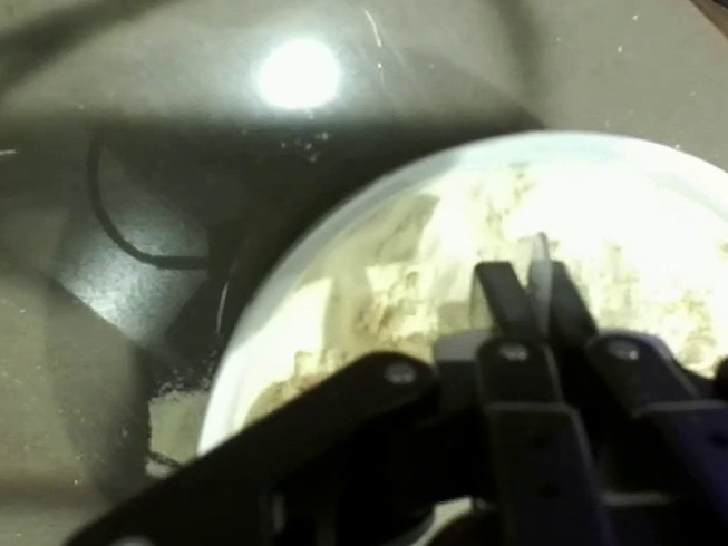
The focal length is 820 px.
the handle seen at (542, 266) z distance from camera:
162 millimetres
the point at (143, 380) z distance from camera:
243 millimetres
the point at (271, 93) z distance from camera:
234 millimetres
the point at (459, 225) z distance from camera:
188 millimetres
the point at (232, 58) z distance from camera:
231 millimetres
the point at (450, 392) z distance from camera:
127 millimetres
farther one between the point at (210, 479) and the point at (500, 265):
the point at (500, 265)
